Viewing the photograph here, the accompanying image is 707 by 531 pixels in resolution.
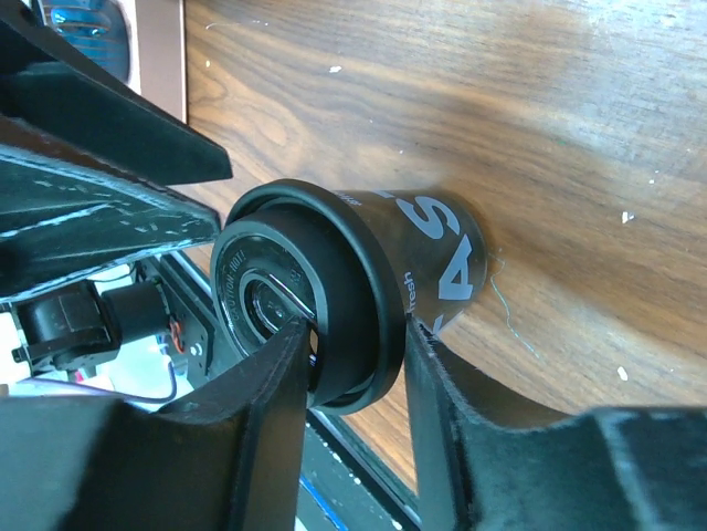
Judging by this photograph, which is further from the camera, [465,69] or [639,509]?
[465,69]

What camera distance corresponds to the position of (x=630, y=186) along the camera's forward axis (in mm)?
161

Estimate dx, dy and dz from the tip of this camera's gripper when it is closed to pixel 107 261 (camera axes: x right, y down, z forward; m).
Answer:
(-0.089, -0.022, 0.004)

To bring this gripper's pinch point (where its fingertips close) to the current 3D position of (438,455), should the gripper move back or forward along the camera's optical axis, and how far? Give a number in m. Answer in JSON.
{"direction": "back", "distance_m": 0.064}

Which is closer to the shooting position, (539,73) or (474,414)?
(474,414)

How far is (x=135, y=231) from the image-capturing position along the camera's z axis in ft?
0.49

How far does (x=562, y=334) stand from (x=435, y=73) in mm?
135

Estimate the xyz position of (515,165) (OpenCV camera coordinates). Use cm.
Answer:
(6.7, -4.7, 19.0)

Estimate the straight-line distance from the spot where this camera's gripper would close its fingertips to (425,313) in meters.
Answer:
0.03

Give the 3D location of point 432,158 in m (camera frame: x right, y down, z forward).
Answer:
(0.035, -0.057, 0.219)

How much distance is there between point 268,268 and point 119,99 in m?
0.09

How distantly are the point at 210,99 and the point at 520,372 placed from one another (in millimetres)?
311

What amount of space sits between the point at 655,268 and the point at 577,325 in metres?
0.04

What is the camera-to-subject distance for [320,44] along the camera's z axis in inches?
10.00

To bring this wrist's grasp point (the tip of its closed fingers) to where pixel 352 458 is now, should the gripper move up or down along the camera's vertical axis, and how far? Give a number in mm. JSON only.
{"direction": "down", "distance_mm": 126}

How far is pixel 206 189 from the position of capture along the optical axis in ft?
1.29

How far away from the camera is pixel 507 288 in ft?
0.68

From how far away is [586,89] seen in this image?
164 mm

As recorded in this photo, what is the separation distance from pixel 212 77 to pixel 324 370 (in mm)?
302

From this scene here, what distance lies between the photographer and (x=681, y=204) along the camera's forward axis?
0.15 meters

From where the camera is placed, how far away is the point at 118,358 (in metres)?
0.69

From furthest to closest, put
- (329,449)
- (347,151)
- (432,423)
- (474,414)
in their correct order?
(329,449) > (347,151) > (432,423) > (474,414)

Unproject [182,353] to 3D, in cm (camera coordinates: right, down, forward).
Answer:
(-21.1, 9.5, 50.8)

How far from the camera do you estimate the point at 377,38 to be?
0.23 metres

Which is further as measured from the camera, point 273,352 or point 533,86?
point 533,86

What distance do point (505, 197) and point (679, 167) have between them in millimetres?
66

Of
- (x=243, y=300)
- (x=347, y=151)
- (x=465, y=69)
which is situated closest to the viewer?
(x=243, y=300)
